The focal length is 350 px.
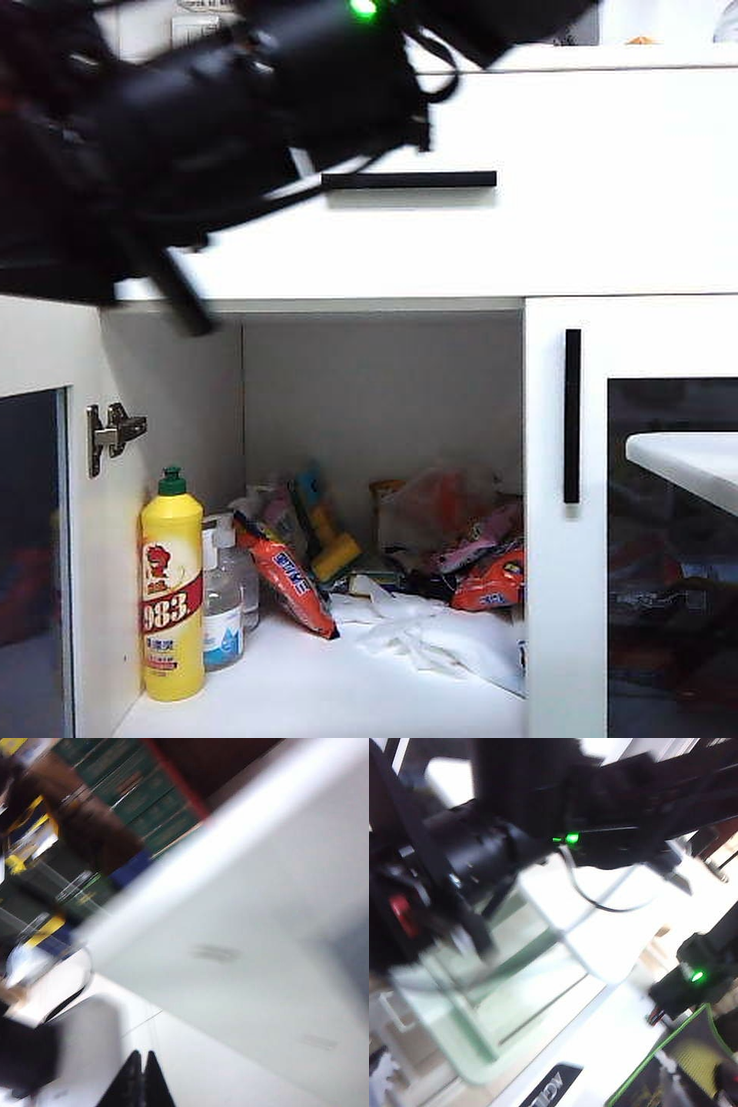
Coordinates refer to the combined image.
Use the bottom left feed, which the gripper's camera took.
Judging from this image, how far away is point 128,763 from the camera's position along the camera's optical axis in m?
0.764

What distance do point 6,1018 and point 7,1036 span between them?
0.015 m

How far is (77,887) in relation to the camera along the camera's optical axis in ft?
3.260

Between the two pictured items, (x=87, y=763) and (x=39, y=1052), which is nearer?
(x=39, y=1052)

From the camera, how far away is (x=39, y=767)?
98.5 cm

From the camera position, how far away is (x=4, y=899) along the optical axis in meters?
0.953

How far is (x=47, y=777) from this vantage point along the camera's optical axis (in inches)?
39.51

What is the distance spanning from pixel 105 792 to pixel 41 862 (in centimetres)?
27.2

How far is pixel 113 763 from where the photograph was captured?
76.4 centimetres

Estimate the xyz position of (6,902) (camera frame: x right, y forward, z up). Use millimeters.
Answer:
(-494, 960, 57)

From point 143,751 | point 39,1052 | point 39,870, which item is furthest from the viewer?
point 39,870

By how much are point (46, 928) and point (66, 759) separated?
495 millimetres

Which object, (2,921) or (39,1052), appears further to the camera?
(2,921)

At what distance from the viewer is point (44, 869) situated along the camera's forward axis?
37.11 inches

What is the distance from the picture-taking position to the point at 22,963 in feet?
3.228

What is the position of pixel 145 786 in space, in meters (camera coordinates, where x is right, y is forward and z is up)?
(-0.088, 0.792, 0.308)

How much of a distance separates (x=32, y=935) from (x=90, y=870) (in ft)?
0.908
